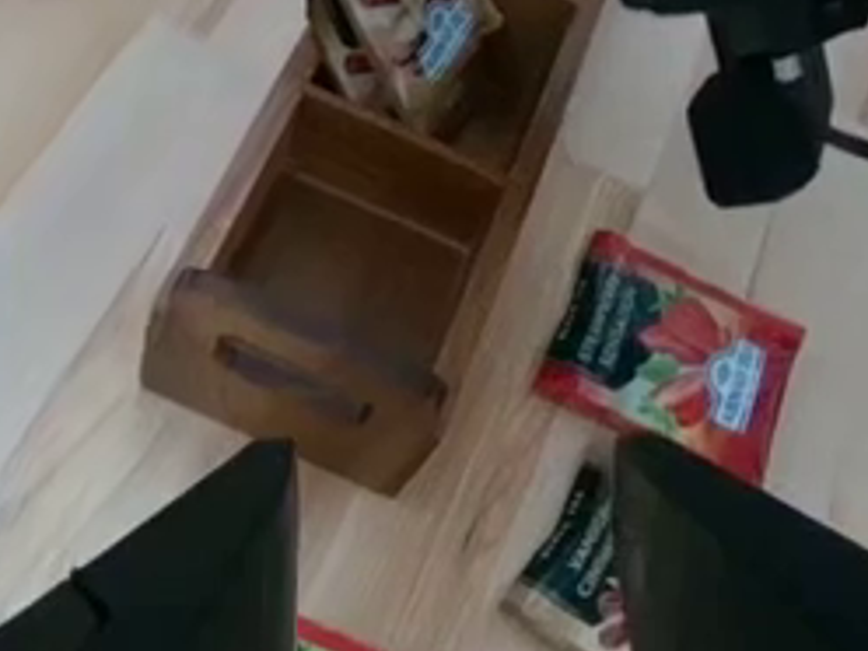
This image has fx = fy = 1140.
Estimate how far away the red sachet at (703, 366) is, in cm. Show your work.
Real size ~ 7.2 cm
Opposite edges: (567, 312), (781, 397)
Size in pixels = sqrt((781 - 567)**2 + (397 - 312)**2) = 230 px
Depth = focal length * real size / size in pixels = 1140 * 7.2 / 230 = 35.7 cm
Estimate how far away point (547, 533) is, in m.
0.323
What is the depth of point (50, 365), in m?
0.315
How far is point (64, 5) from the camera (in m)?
0.374
